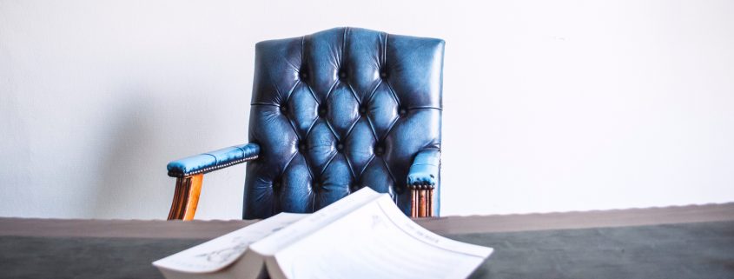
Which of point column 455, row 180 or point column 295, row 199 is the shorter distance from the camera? point column 295, row 199
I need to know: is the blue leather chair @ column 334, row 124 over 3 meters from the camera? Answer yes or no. no
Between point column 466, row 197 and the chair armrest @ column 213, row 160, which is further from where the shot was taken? point column 466, row 197
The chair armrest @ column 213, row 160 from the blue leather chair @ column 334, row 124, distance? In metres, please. around 0.38 meters
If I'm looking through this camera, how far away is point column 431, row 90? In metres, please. around 1.96 meters
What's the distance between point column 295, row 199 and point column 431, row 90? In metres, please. around 0.48 meters
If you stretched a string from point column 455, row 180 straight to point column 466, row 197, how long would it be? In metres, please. around 0.08 meters
